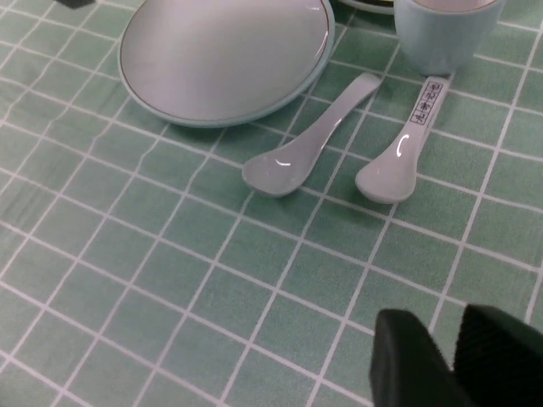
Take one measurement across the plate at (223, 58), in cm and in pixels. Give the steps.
Actual size ≈ 17.4 cm
Edge pixels: (119, 63), (326, 63)
Apparent size = 326 − 119 = 207 px
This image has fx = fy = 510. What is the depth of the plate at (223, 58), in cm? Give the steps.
Depth = focal length × actual size ÷ apparent size = 510 × 17.4 ÷ 207 = 42.9 cm
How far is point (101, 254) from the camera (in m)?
0.38
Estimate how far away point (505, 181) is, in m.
0.35
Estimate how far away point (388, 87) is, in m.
0.41
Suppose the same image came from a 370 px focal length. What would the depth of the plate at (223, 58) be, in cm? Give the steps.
Depth = focal length × actual size ÷ apparent size = 370 × 17.4 ÷ 207 = 31.1 cm
